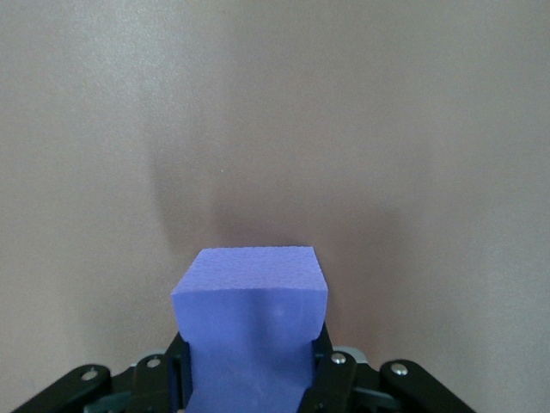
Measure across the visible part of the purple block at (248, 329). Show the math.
Actual size ≈ 5.4 cm
Edges: (179, 329), (320, 329)
Size in pixels = 320 − 179 = 141 px
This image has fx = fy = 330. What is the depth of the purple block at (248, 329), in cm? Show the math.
Distance from the camera = focal length × actual size / size in pixels = 330 × 5.4 / 141 = 12.6 cm
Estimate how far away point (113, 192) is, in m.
0.171
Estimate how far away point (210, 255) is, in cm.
16.9
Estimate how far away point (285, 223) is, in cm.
18.2
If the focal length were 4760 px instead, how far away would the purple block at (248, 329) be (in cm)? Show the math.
Distance from the camera = focal length × actual size / size in pixels = 4760 × 5.4 / 141 = 182.3 cm
